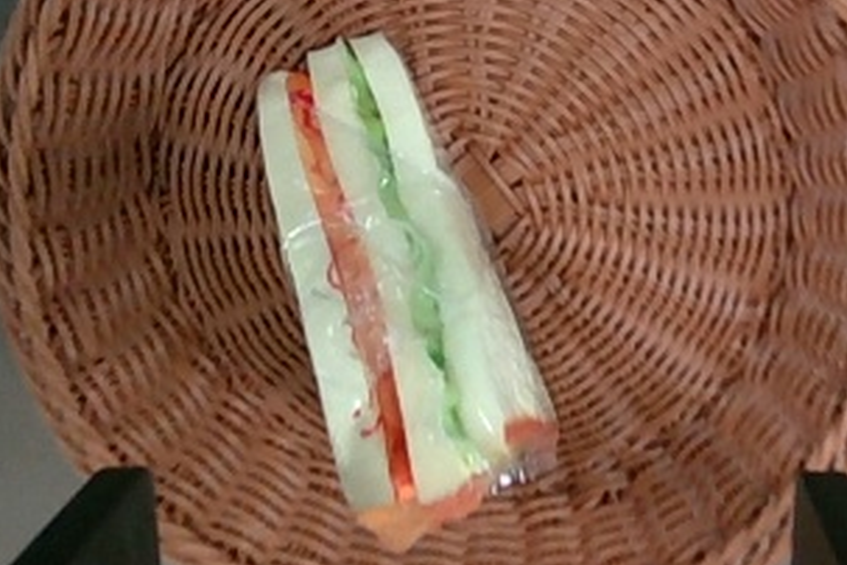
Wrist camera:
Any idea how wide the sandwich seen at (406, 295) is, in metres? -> 0.054 metres
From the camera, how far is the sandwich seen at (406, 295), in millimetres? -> 289 millimetres
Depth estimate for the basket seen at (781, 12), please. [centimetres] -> 33.5 centimetres
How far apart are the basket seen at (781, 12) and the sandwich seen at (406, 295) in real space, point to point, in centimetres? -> 14.3 centimetres
